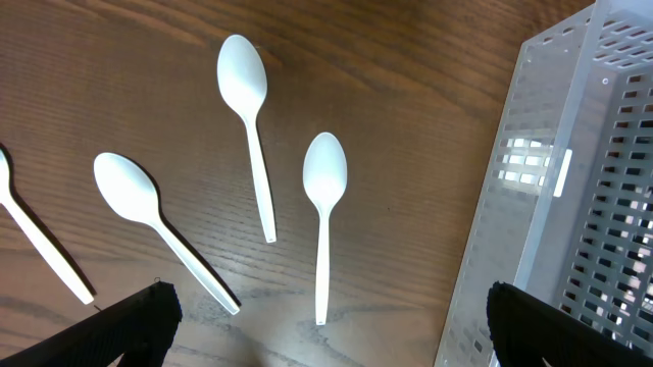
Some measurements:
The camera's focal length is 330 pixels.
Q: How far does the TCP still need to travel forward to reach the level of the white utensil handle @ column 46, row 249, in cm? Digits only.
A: 14.0
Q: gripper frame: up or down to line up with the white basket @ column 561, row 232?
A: down
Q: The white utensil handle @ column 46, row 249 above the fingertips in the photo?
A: Yes
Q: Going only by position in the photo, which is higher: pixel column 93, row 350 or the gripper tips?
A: The gripper tips
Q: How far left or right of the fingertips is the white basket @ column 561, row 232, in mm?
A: 224 right
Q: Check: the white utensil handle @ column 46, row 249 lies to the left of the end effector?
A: Yes
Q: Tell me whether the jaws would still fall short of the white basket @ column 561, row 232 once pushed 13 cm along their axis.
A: Yes
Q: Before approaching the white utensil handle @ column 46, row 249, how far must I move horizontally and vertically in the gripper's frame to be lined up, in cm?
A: 22.4 left, then 8.9 down
